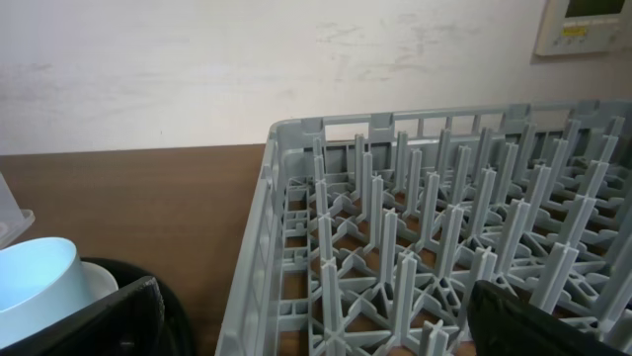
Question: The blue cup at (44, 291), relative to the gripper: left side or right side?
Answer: left

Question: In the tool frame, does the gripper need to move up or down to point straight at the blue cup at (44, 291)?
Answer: down

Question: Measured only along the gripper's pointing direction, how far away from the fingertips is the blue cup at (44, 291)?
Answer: approximately 8.7 cm

